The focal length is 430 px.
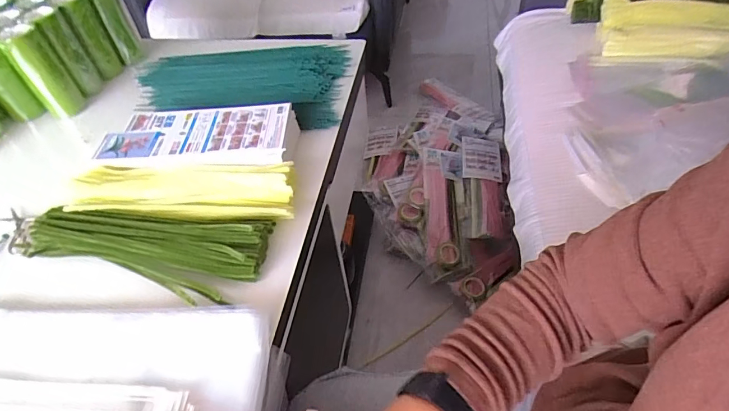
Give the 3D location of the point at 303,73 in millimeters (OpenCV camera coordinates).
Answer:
(-113, -243, 795)

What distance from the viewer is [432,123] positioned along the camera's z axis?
157.9 cm

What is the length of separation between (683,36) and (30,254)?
142.0 cm

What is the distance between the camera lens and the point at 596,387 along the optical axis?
1.424ft

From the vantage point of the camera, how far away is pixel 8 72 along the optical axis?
2.395ft

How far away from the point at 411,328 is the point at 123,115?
0.76 metres

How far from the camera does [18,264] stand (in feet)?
1.80

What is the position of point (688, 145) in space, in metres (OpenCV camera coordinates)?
(0.585, -0.108, 0.778)

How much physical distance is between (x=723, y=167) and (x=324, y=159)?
497 mm

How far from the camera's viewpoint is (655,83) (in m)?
1.03

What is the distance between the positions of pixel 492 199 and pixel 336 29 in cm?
84.8

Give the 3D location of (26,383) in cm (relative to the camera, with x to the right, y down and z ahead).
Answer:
(-33.7, 17.7, 42.9)

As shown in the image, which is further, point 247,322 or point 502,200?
point 502,200

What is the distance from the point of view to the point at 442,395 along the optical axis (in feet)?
1.01

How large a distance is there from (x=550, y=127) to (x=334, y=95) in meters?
0.49

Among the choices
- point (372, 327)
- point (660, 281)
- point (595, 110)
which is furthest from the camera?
point (372, 327)

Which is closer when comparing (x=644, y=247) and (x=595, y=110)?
(x=644, y=247)

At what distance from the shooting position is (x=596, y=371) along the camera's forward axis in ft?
1.47

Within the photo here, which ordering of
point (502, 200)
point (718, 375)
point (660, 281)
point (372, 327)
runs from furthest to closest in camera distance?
point (502, 200) > point (372, 327) > point (660, 281) > point (718, 375)

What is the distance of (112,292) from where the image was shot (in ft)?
1.68

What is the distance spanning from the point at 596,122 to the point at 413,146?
23.05 inches

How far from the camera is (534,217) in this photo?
81.3 cm

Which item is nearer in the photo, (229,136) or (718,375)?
(718,375)
